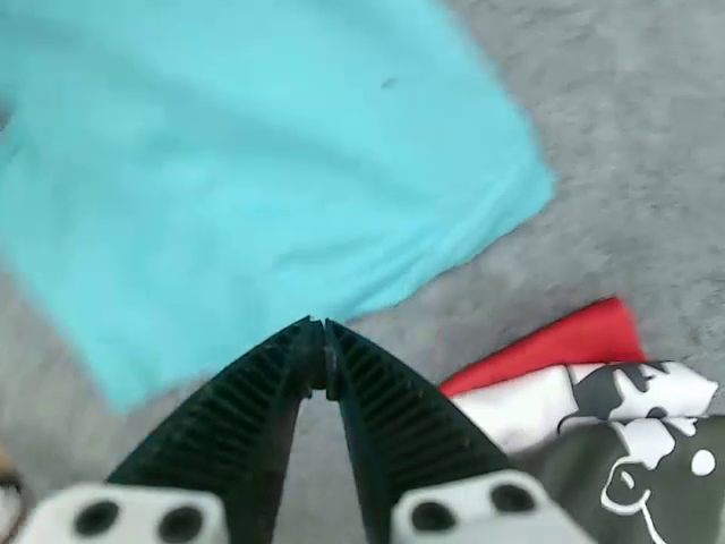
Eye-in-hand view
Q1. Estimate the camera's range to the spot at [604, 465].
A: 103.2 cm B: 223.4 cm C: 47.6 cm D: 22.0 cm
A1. D

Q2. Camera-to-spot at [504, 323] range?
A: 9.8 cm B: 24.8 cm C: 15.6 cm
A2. B

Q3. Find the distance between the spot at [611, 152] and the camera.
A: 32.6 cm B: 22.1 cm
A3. B

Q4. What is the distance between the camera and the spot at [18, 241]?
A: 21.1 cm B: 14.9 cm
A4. A

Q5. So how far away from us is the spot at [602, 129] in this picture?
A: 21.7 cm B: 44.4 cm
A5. A

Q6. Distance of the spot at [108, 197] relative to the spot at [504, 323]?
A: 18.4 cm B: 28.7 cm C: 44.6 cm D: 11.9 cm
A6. A

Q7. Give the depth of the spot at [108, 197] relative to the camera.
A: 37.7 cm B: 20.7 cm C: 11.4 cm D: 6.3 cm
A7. B

